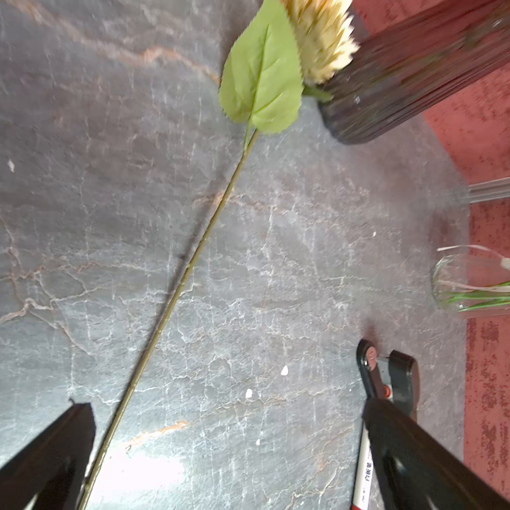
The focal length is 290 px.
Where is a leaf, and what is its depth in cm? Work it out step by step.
Position in the image: (260, 89)
Edge pixels: (227, 57), (300, 71)
Size in pixels = √((300 - 227)² + (71 - 57)²) = 74 px
Actual size ≈ 6.3 cm
Distance from the camera = focal length × actual size / size in pixels = 290 × 6.3 / 74 = 24.7 cm
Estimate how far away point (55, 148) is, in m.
0.173
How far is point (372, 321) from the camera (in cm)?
39.6
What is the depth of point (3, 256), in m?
0.155
